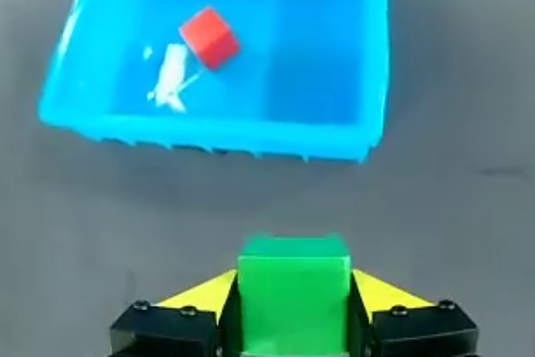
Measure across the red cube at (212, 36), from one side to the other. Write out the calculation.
Actual size ≈ 2.9 cm
Edge pixels: (194, 51), (227, 25)
Size in the image = √((227 − 194)² + (51 − 25)²) = 42 px
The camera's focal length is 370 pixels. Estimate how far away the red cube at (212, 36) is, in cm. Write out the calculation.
Distance from the camera = focal length × actual size ÷ size in the image = 370 × 2.9 ÷ 42 = 25.5 cm
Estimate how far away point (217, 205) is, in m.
0.250
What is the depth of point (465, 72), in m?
0.253
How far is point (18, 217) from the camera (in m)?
0.265
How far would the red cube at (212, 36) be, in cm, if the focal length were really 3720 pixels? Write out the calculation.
Distance from the camera = focal length × actual size ÷ size in the image = 3720 × 2.9 ÷ 42 = 256.9 cm
